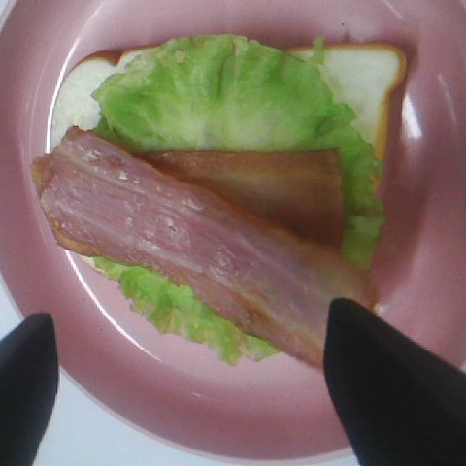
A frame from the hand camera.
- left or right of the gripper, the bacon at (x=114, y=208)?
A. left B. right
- A
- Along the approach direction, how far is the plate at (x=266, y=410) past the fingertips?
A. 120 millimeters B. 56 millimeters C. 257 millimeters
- B
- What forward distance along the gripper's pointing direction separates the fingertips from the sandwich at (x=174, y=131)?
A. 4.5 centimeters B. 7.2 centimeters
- B
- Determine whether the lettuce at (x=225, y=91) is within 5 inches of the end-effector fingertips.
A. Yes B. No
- A
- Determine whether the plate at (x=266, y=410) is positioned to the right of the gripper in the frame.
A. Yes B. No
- A
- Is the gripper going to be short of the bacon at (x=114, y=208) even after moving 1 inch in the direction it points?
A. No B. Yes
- B
